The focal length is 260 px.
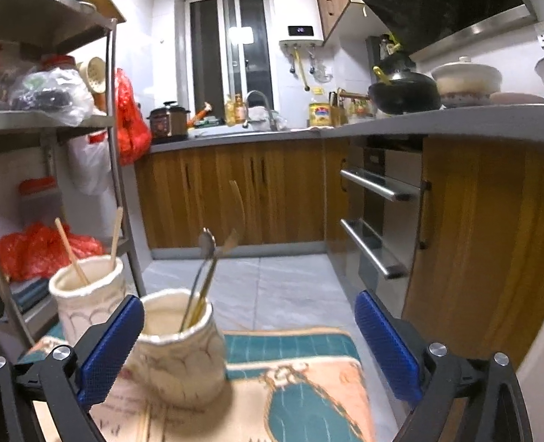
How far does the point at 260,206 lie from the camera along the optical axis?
1608 millimetres

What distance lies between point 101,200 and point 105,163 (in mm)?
296

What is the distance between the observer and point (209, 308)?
0.216 meters

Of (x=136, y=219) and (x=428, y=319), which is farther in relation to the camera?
(x=136, y=219)

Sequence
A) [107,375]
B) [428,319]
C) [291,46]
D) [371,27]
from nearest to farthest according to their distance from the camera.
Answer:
[107,375] → [428,319] → [371,27] → [291,46]

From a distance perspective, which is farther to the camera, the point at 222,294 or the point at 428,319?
the point at 222,294

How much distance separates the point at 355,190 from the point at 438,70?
56.4 centimetres

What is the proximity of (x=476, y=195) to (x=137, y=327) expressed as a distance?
1.501 ft

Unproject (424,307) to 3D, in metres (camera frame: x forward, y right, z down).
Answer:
(0.498, 0.344, 0.191)

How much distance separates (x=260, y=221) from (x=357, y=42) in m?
1.503

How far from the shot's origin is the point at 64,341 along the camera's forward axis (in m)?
0.258

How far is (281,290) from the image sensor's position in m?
1.339

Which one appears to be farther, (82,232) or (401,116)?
(82,232)

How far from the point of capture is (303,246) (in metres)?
1.686

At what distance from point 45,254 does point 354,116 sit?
179.8 centimetres

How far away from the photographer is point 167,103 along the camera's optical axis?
161.2cm

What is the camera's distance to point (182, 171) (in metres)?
1.534

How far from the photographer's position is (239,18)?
1.811 meters

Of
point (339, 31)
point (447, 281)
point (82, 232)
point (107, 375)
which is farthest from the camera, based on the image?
point (339, 31)

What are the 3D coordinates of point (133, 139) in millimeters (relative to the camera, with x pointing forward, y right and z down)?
(1255, -754, -452)

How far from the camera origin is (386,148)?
0.735m

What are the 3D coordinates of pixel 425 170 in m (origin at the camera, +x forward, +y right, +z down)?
(0.483, 0.327, -0.106)

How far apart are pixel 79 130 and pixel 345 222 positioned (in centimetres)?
105.8
